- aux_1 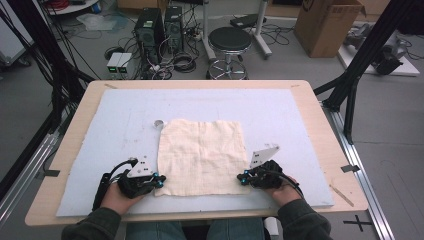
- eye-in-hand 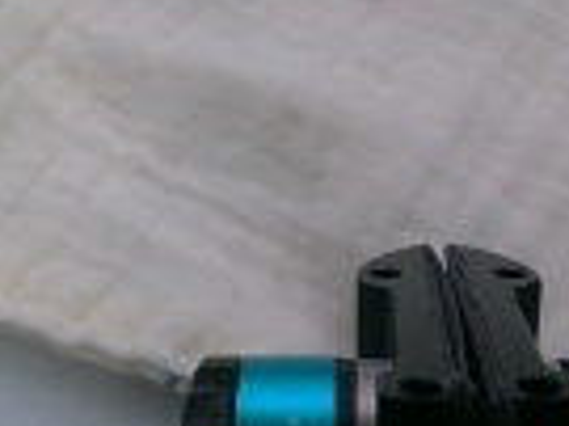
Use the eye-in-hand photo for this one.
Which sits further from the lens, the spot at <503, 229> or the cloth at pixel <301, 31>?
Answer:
the cloth at pixel <301, 31>
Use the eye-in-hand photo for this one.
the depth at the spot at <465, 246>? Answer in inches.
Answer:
approximately 4.0 in
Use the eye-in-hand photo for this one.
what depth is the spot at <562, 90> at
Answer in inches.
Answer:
approximately 4.9 in
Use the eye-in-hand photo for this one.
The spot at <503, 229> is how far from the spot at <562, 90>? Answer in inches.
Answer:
approximately 1.1 in
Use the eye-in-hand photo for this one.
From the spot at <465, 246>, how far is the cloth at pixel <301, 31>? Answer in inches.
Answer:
approximately 1.8 in
